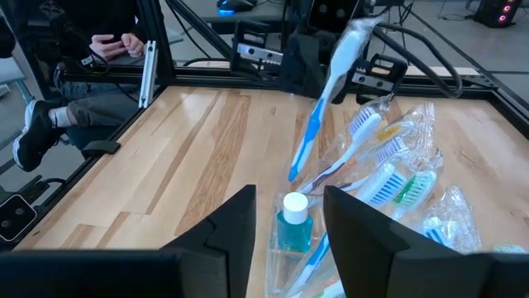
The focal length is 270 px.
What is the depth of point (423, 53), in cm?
302.7
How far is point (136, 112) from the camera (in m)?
0.550
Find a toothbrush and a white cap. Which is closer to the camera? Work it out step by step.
Toothbrush: pixel (351, 40), depth ≈ 18.9 cm
White cap: pixel (294, 201), depth ≈ 24.3 cm
Comparison: 18.9 < 24.3
Closer: toothbrush
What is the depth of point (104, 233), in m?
0.328
